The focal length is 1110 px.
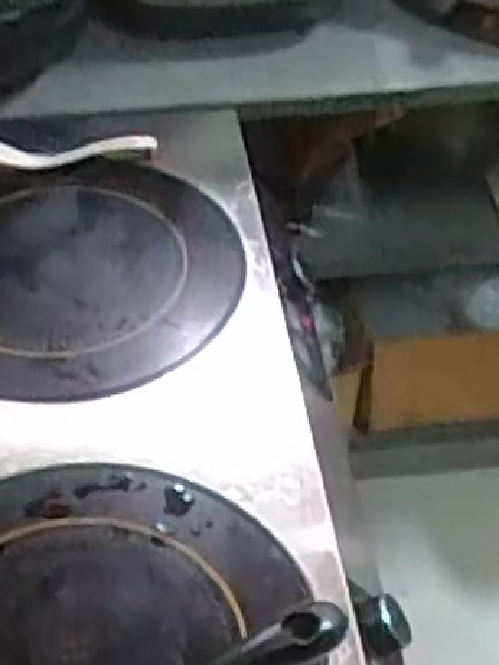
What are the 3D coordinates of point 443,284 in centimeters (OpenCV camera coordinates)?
(24.5, -5.7, 146.0)

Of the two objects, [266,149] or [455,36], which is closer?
[455,36]

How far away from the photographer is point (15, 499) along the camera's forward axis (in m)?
0.69

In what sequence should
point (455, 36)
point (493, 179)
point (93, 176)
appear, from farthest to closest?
point (493, 179) > point (455, 36) > point (93, 176)

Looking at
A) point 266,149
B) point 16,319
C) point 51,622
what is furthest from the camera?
point 266,149

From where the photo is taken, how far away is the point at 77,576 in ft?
2.17

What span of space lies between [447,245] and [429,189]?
7.9 centimetres

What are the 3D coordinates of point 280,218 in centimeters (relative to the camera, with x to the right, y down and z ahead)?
(3.5, -13.2, 134.9)

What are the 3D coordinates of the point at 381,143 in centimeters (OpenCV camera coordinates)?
(15.6, -22.3, 140.0)

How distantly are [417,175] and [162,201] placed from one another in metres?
0.60

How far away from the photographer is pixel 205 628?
63.6 cm

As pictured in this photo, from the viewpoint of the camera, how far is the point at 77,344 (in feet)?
2.61

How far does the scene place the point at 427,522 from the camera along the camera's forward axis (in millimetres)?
1574

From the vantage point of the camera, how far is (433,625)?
4.850ft

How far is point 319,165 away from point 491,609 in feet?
2.10

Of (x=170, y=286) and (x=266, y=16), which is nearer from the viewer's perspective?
(x=170, y=286)

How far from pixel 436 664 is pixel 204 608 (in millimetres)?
882

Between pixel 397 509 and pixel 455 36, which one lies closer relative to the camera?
pixel 455 36

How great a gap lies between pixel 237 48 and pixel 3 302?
33.3 centimetres

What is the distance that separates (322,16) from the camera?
1009 mm

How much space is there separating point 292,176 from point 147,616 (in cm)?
76.8

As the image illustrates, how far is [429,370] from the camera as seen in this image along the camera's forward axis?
153.6 cm

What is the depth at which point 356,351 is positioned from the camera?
4.989 feet
